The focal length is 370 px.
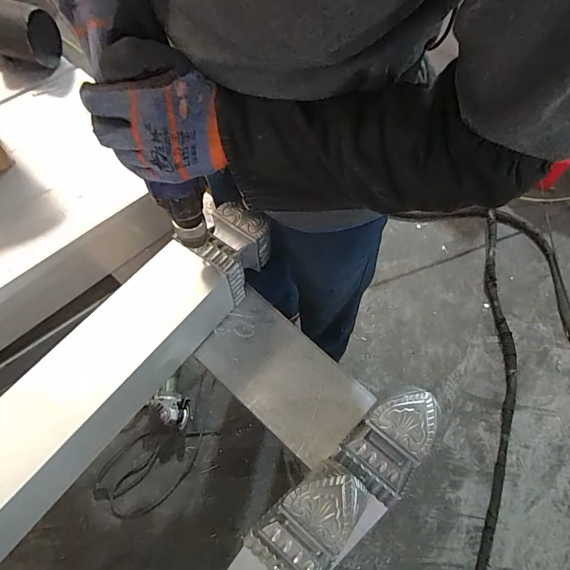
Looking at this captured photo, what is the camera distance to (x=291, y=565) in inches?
16.25

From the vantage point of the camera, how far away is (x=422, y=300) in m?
1.360

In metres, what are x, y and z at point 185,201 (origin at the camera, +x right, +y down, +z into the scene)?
(-0.111, -0.090, 0.470)

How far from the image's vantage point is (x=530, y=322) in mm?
1293

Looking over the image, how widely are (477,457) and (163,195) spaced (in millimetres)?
1160

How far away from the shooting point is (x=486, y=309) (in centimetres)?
133.4

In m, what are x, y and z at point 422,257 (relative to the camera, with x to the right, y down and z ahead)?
(0.561, -0.098, 1.478)

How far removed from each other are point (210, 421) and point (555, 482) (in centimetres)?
110.3

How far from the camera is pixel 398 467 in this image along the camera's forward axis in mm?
466

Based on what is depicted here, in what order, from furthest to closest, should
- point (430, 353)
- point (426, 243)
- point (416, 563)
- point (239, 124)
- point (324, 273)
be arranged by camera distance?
point (426, 243) → point (430, 353) → point (416, 563) → point (324, 273) → point (239, 124)

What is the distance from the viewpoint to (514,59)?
0.740ft

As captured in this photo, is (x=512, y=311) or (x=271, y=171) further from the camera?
(x=512, y=311)

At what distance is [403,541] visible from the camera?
3.161ft

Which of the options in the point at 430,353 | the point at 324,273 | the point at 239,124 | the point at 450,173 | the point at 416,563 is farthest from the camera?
the point at 430,353

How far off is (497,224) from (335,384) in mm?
1262

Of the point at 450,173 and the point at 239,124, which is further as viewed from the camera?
the point at 239,124

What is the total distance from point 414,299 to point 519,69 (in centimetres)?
120.9

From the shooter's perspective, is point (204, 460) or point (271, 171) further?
point (204, 460)

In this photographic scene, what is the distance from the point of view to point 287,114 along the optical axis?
1.211 ft

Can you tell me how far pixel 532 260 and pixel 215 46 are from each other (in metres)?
1.500

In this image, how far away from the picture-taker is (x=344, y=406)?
1.853 ft

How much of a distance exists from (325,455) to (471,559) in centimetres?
82.0

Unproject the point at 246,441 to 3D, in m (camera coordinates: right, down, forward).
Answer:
(-0.115, 0.495, 1.133)
